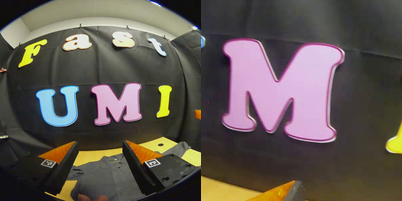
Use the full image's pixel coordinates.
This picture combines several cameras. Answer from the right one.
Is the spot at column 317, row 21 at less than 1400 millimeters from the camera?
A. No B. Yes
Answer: B
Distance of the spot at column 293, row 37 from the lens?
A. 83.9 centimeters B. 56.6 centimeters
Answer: B
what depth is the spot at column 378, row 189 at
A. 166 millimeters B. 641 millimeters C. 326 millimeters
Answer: B
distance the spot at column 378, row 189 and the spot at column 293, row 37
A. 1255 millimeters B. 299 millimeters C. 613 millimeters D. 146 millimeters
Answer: C
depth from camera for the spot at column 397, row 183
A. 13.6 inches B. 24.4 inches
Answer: B
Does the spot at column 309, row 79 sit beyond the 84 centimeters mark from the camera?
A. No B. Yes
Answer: A
